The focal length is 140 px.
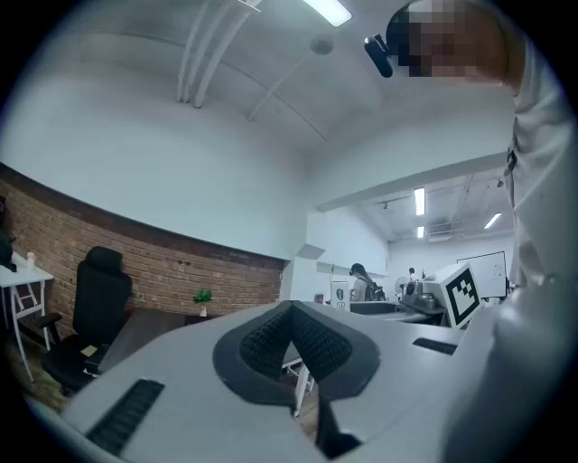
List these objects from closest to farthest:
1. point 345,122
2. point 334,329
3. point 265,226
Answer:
point 334,329, point 265,226, point 345,122

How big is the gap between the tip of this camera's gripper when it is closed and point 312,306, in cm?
1.7

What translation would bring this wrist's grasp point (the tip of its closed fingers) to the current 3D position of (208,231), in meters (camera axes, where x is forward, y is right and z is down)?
(0.975, -0.705, -0.056)

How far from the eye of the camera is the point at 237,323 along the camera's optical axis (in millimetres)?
70

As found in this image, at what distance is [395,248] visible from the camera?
195.25 inches

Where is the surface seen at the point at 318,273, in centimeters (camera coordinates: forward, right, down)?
(215.5, 49.2, 69.5)

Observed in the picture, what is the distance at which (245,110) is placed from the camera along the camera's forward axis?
1.45 m

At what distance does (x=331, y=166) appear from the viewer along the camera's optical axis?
1.71 m

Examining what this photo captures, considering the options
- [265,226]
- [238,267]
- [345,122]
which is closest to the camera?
[238,267]

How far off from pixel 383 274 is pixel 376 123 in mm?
4883

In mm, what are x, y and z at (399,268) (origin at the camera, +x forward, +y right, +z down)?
(4592, 4569, 1516)

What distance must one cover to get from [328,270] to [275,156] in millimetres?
2047

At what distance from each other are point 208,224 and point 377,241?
4.92 meters

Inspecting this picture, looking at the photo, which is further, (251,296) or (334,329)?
(251,296)

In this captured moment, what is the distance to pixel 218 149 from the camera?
1.23 m

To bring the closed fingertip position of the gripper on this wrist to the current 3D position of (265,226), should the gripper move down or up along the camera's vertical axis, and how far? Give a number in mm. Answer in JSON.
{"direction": "up", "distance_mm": 106}

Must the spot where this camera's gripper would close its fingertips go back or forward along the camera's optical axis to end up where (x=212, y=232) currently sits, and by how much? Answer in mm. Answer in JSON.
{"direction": "forward", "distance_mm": 997}

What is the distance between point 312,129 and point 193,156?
1627 mm

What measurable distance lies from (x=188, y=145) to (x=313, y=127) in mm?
1614

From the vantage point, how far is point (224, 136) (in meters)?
1.28

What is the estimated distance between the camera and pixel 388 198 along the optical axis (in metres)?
2.76

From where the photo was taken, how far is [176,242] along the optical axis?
99.6cm

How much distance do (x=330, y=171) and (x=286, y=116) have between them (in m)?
0.99

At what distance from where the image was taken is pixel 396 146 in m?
1.06

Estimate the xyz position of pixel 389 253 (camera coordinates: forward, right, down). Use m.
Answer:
(5.063, 4.375, 0.968)

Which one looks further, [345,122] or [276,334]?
[345,122]
